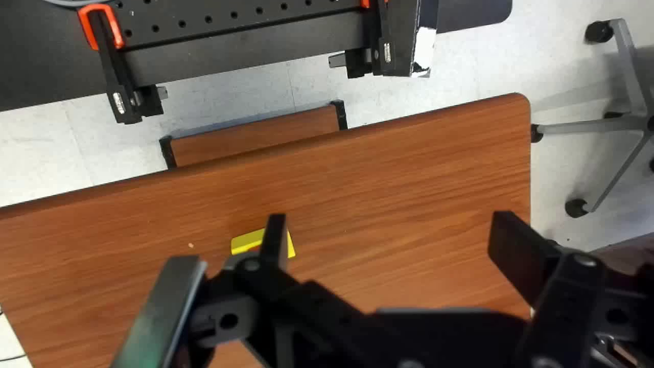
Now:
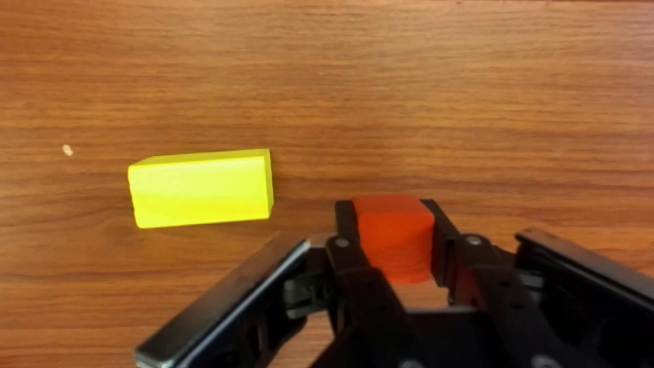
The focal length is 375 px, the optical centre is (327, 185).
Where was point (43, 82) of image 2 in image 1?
[175, 218]
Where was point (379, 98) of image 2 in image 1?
[335, 187]
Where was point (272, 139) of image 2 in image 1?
[288, 217]
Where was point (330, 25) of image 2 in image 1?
[306, 162]
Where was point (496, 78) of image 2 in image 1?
[387, 166]
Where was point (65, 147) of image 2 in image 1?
[189, 244]
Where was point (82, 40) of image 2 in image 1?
[191, 196]
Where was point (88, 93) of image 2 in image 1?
[198, 218]
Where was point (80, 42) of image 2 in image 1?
[191, 197]
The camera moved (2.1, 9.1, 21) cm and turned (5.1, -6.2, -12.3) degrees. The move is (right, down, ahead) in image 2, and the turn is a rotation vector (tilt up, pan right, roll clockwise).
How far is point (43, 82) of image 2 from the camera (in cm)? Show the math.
In image 1: (175, 218)
Lens distortion: small
With the camera's turn undone = (175, 218) rotated by (-5.1, 6.2, 12.3) degrees = (212, 222)
Parallax in x = 212 - 43 = 169 px
Pixels from centre = 212 - 327 = -115 px
Depth = (focal length * move right - pixels from centre * move ahead) / parallax = (375 * 2.1 - (-115) * 21) / 169 = (787.5 - (-2415)) / 169 = 3202.5 / 169 = 18.9 cm
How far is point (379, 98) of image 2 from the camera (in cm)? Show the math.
In image 1: (335, 187)
Lens distortion: small
With the camera's turn undone = (335, 187) rotated by (-5.1, 6.2, 12.3) degrees = (371, 226)
Parallax in y = 226 - 98 = 128 px
Pixels from centre = 226 - 185 = 41 px
Depth = (focal length * move down - pixels from centre * move ahead) / parallax = (375 * 9.1 - 41 * 21) / 128 = (3412.5 - 861) / 128 = 2551.5 / 128 = 19.9 cm
